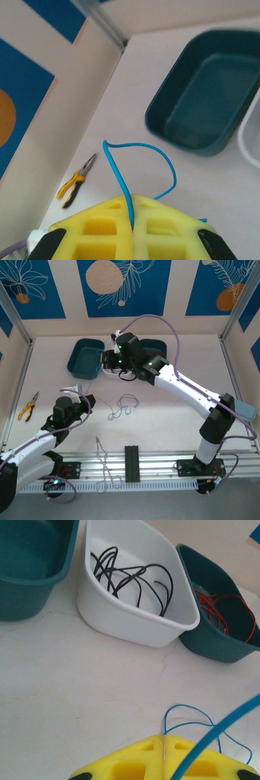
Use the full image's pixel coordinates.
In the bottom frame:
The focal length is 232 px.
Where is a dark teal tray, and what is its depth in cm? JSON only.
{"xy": [208, 646], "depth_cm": 35.9}
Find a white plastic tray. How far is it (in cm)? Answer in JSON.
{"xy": [119, 620], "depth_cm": 26.2}
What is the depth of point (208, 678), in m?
0.365
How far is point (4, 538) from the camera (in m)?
0.280
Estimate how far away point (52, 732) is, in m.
0.193
